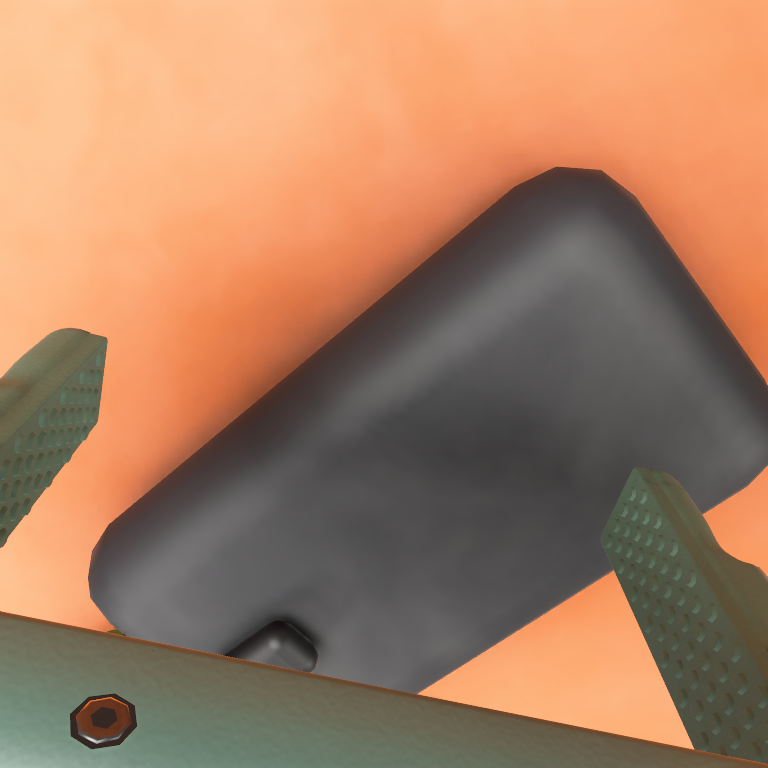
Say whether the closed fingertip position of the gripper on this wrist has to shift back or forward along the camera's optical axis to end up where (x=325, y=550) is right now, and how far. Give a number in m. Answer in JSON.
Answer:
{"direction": "forward", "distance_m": 0.029}

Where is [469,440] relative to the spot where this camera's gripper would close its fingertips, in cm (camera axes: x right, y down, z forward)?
(2.3, 0.1, 1.6)

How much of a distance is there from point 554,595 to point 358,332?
0.087 m

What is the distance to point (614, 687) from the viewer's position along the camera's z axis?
0.256m

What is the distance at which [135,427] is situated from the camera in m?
0.211

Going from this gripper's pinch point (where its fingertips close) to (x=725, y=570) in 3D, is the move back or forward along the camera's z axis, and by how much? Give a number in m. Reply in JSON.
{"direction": "back", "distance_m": 0.030}

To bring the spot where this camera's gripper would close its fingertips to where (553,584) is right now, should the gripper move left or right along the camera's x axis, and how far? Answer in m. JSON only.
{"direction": "right", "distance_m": 0.047}

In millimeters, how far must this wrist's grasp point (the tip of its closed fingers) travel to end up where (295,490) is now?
31

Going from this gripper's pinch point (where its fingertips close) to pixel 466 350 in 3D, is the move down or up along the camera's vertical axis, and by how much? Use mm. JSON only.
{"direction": "up", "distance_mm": 20}

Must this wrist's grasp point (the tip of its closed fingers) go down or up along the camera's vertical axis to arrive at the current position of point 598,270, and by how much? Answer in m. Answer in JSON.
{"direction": "up", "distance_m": 0.036}

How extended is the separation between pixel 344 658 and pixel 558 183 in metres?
0.133

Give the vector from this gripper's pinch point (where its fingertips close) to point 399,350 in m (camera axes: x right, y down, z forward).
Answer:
(0.006, -0.020, 0.011)

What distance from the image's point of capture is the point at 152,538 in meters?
0.186

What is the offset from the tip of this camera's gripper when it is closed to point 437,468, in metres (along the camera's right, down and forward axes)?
(0.016, 0.007, 0.019)

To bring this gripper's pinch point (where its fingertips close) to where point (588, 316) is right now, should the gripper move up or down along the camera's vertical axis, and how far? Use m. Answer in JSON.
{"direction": "up", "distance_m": 0.027}

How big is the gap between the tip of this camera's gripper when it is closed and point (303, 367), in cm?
3.6

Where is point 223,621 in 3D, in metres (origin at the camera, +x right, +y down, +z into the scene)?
(-0.042, 0.062, 0.190)

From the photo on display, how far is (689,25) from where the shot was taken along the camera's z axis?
6.63 inches

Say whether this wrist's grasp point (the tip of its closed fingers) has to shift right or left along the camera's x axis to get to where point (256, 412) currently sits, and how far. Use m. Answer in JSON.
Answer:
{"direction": "left", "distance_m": 0.029}

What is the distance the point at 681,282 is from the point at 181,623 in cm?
15.0
